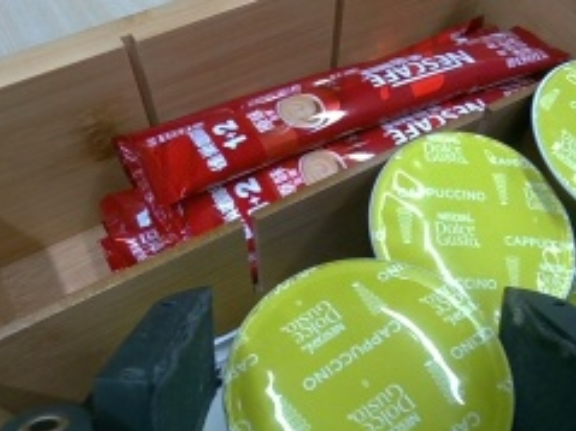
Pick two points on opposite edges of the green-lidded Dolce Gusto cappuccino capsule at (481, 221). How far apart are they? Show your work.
True size ≈ 5.2 cm
Edges: (382, 169), (571, 269)
Size in the image = √((571 − 382)² + (269 − 169)²) = 214 px
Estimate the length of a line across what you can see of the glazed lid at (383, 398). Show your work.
True size ≈ 4.6 cm
Edges: (225, 398), (512, 398)
Size in the image = 512 − 225 = 287 px
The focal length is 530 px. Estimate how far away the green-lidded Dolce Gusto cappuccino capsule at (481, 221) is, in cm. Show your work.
Distance = focal length × true size ÷ size in the image = 530 × 5.2 ÷ 214 = 12.9 cm
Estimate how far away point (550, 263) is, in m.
0.12
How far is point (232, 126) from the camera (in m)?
0.15
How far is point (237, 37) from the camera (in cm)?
16.0
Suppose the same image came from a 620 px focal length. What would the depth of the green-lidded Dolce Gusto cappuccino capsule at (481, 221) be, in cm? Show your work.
Distance = focal length × true size ÷ size in the image = 620 × 5.2 ÷ 214 = 15.1 cm
